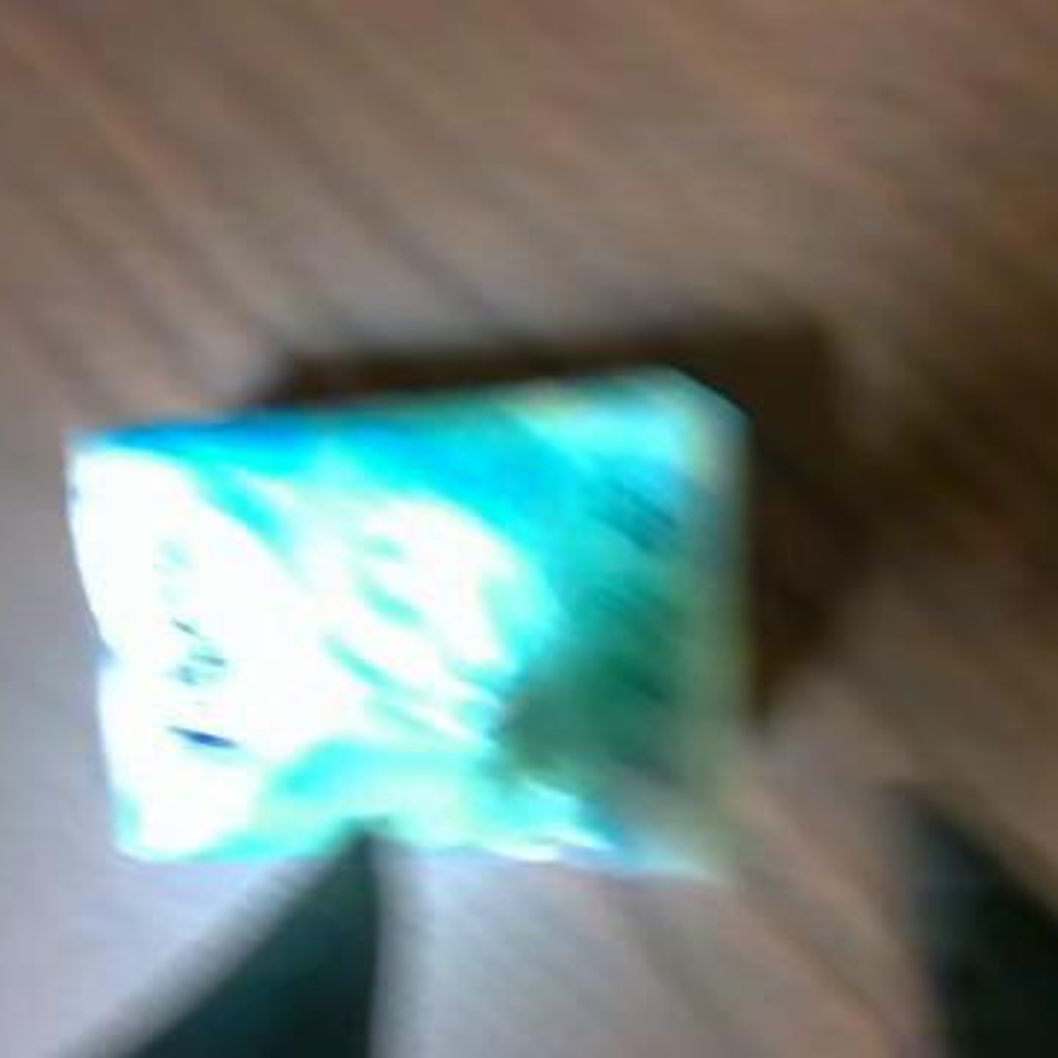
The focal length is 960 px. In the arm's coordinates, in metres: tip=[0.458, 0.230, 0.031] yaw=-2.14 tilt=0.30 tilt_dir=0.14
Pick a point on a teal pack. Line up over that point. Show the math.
Teal pack: at (409, 583)
Where the gripper would land: (627, 833)
Gap right in the image ≈ -0.024 m
Gap up in the image ≈ 0.026 m
Image right, in the arm's axes = (cos(yaw), sin(yaw)) = (cos(-2.14), sin(-2.14)) = (-0.539, -0.842)
Image up, in the arm's axes = (-sin(yaw), cos(yaw)) = (0.842, -0.539)
Move = gap right · image right + gap up · image up = -0.024 · (-0.539, -0.842) + 0.026 · (0.842, -0.539) = (0.035, 0.006) m
Goal = tip + move = (0.458, 0.230) + (0.035, 0.006) = (0.493, 0.236) m
Length of the move = √(0.035² + 0.006²) = 0.036 m
Lined up already (within 0.02 m)? 0.036 ≥ 0.02, so no
